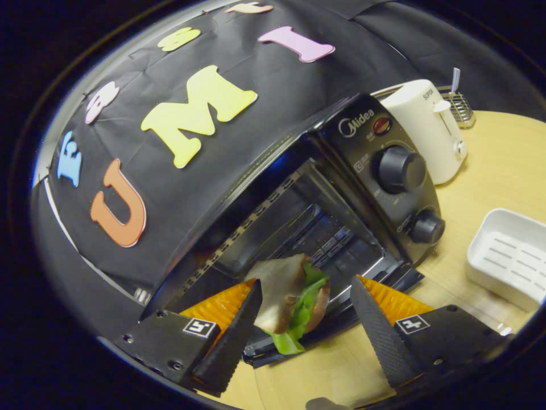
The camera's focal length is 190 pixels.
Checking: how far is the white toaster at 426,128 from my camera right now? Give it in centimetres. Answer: 14.3
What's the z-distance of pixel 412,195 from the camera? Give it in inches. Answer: 4.4
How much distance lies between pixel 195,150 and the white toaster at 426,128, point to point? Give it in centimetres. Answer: 56.3
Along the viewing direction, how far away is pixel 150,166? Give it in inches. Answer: 19.9
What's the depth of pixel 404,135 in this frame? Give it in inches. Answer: 3.7
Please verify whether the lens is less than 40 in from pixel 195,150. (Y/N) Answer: Y
